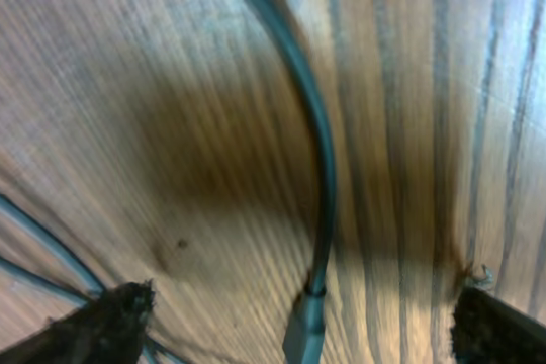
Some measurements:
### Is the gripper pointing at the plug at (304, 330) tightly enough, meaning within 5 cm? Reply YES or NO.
YES

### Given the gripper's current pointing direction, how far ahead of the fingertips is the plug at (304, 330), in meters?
0.006 m

